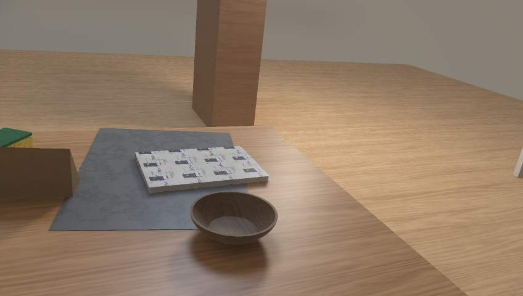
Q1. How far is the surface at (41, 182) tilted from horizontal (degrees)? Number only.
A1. 90

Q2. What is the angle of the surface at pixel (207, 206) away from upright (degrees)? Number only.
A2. 39

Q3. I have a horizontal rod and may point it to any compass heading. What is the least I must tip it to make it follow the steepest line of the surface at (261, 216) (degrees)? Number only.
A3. 45

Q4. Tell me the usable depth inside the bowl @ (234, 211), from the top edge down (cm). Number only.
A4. 3.0

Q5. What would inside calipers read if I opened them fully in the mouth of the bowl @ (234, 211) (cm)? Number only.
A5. 12.2

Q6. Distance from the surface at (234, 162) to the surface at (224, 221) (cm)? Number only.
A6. 21.6

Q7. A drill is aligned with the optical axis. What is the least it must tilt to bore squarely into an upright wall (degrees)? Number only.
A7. 21

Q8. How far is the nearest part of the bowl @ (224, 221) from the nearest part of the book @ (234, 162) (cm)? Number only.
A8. 8.7

